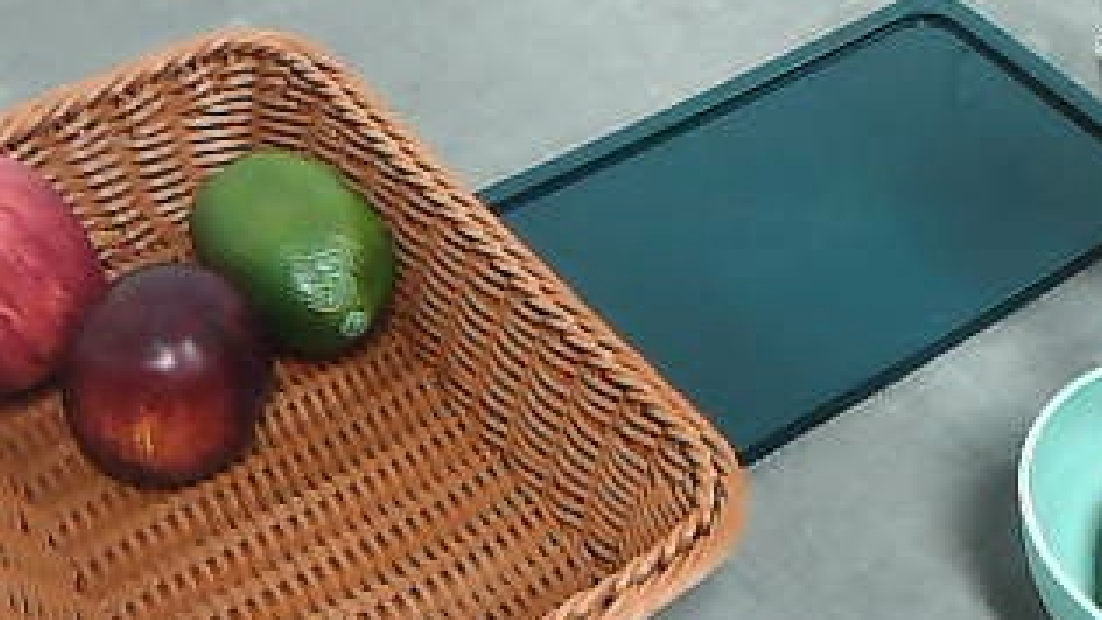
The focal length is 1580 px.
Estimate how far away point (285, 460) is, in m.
0.51
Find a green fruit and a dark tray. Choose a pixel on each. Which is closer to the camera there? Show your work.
Green fruit: at (278, 222), depth ~ 50.9 cm
Dark tray: at (820, 222), depth ~ 61.1 cm
Depths: 50.9 < 61.1
Answer: green fruit
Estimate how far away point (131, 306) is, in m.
0.47
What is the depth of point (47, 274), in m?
0.49
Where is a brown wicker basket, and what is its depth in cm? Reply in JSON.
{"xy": [470, 495], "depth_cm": 50.9}
